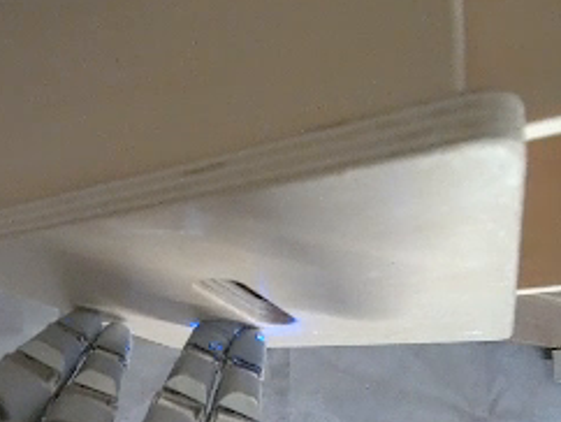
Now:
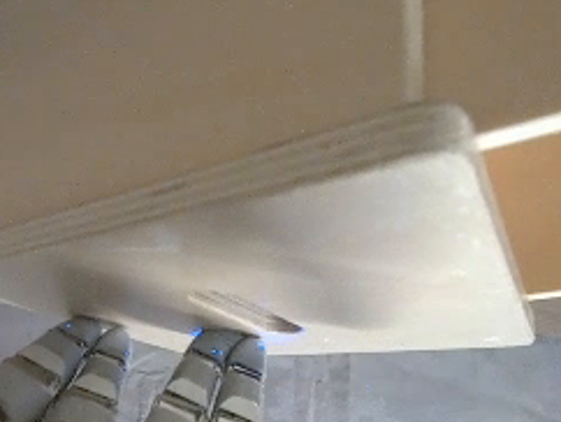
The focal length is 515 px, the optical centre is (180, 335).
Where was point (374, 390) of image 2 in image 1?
[314, 387]
